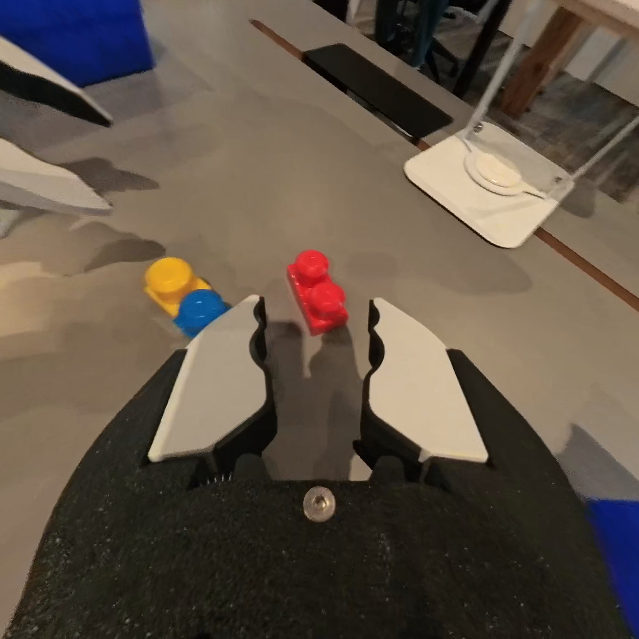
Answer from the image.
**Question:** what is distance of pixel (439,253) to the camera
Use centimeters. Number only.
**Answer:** 29.0

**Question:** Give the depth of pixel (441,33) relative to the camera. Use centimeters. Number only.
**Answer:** 241.6

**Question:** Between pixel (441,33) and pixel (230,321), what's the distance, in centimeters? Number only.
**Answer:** 364.4

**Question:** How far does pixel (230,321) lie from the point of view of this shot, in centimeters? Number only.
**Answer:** 10.4

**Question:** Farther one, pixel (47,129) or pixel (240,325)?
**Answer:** pixel (47,129)

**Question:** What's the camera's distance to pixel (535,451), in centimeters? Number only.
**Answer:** 6.1

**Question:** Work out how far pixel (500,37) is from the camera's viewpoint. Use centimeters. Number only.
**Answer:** 262.1

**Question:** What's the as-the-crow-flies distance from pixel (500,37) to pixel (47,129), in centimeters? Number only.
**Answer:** 402.8

